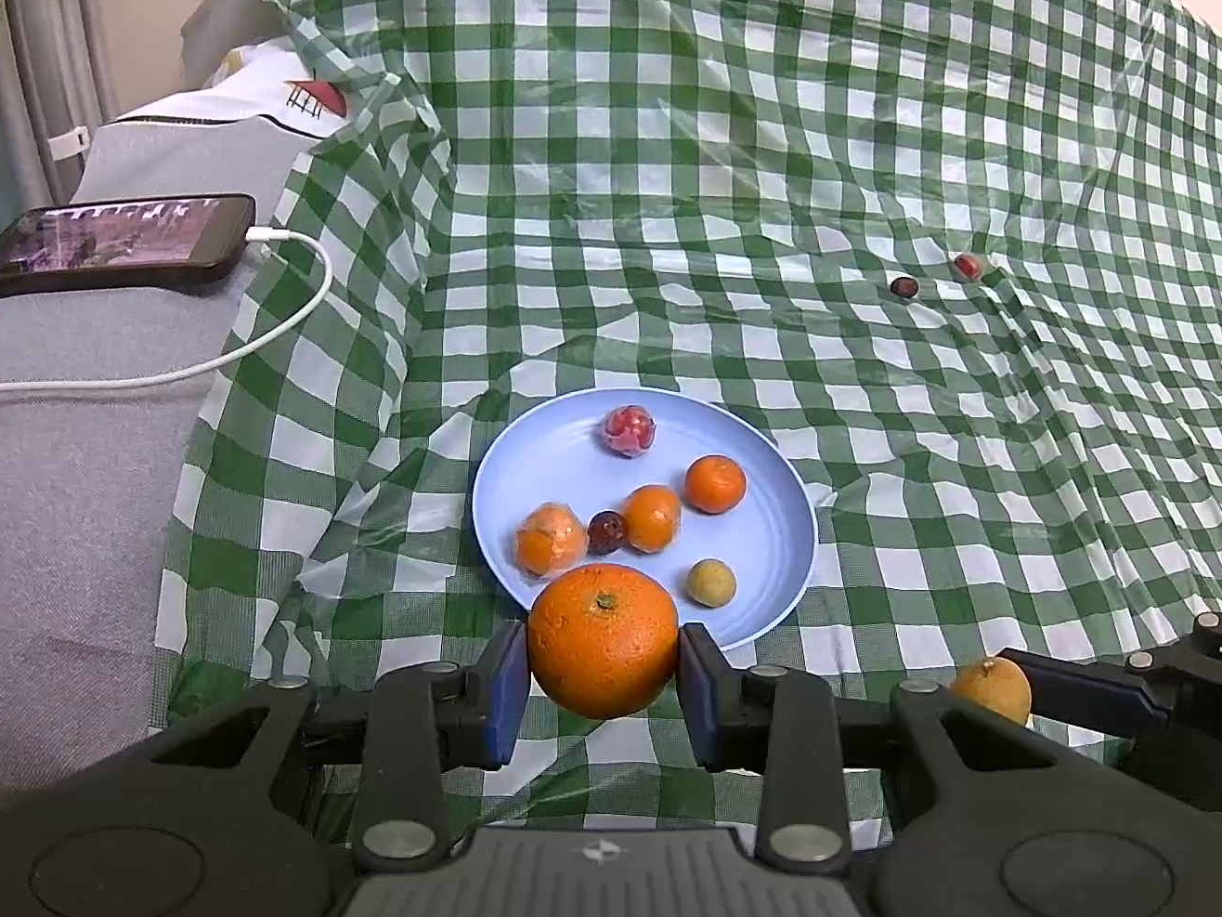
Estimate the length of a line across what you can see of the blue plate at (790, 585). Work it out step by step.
Actual span ≈ 20.4 cm
Edges: (474, 476), (816, 545)
Apparent span = √((816 - 474)² + (545 - 476)²) = 349 px
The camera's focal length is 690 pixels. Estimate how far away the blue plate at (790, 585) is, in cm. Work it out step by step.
Depth = focal length × actual span / apparent span = 690 × 20.4 / 349 = 40.3 cm
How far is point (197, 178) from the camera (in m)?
0.357
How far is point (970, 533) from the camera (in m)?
0.431
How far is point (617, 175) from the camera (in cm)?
64.5
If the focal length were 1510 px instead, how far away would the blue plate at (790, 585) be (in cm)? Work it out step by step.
Depth = focal length × actual span / apparent span = 1510 × 20.4 / 349 = 88.3 cm
